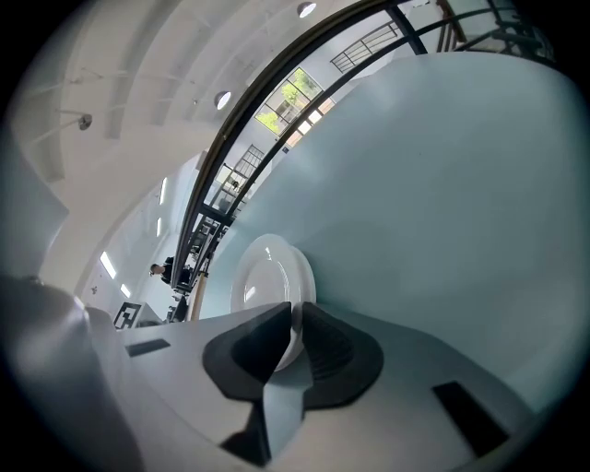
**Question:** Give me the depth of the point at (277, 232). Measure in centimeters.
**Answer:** ~24.0 cm

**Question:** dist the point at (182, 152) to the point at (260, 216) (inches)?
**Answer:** ~163.0 in

